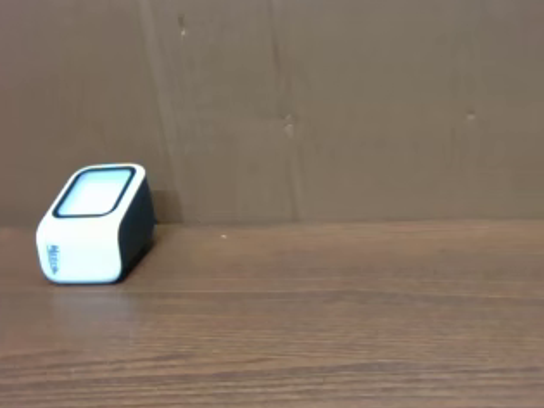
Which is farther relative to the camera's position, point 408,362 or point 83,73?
point 83,73

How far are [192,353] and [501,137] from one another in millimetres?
373

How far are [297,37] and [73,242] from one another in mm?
305

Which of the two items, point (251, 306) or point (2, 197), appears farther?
point (2, 197)

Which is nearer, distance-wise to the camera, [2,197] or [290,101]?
[290,101]

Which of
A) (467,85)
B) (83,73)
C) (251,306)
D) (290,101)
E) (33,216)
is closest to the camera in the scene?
(251,306)

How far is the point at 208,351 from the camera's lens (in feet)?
1.441

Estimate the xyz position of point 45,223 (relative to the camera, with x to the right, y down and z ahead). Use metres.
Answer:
(-0.225, 0.021, 0.578)

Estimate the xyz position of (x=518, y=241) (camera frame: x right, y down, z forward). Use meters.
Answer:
(0.245, 0.037, 0.536)

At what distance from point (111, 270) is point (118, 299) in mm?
38

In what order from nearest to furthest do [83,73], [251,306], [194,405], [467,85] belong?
[194,405] < [251,306] < [467,85] < [83,73]

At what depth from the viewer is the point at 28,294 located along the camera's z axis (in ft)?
1.901

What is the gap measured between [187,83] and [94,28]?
0.388 feet

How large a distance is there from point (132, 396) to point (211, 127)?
13.18 inches

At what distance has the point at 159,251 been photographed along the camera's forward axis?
0.631 metres

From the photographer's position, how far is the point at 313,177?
2.089 ft

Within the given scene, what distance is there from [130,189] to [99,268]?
0.089m

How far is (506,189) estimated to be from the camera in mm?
581

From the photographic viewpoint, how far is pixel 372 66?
57.4cm

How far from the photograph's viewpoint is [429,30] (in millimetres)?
547

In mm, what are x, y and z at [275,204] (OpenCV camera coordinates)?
(5, 2, 661)

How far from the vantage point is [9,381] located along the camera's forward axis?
0.441 m

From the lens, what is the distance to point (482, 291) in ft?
1.514
